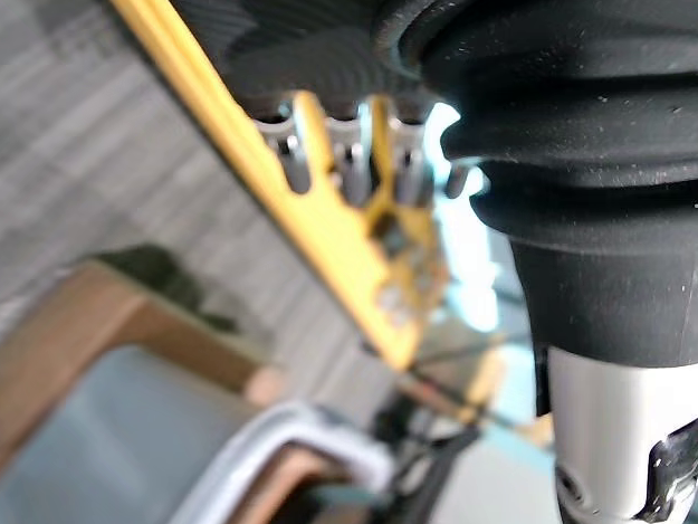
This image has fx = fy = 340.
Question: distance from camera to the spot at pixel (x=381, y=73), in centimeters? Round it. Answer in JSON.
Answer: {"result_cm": 8}

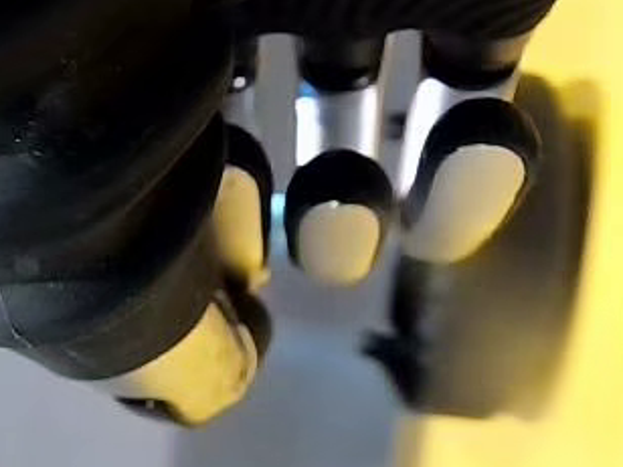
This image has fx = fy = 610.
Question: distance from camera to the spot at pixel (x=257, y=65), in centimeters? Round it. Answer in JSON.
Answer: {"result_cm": 11}

